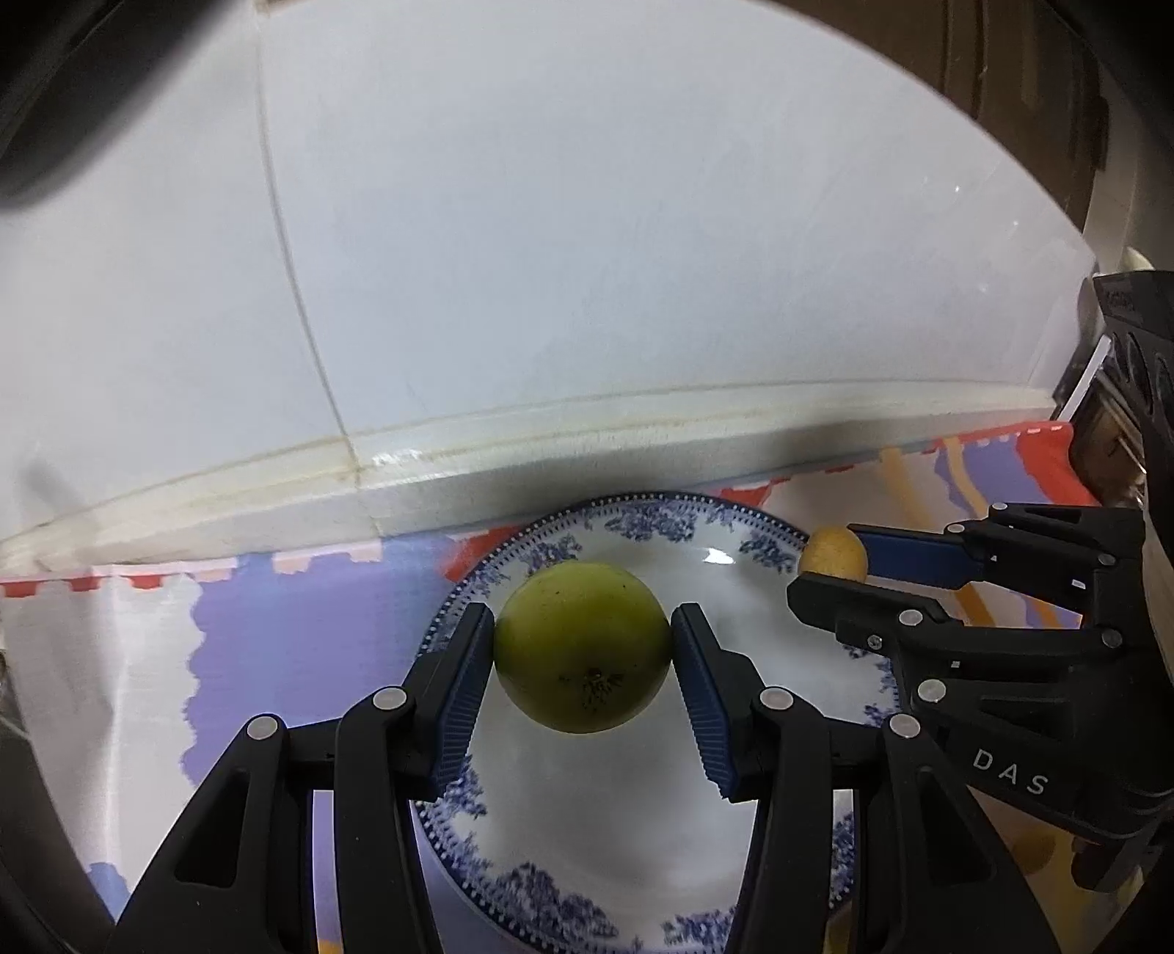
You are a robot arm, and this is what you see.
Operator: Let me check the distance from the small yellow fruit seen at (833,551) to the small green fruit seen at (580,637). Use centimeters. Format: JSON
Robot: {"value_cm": 9.2}
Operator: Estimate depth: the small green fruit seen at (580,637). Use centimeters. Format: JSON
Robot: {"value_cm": 9.9}
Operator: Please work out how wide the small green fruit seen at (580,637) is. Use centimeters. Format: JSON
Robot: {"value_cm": 4.4}
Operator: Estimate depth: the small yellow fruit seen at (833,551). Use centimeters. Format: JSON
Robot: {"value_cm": 13.3}
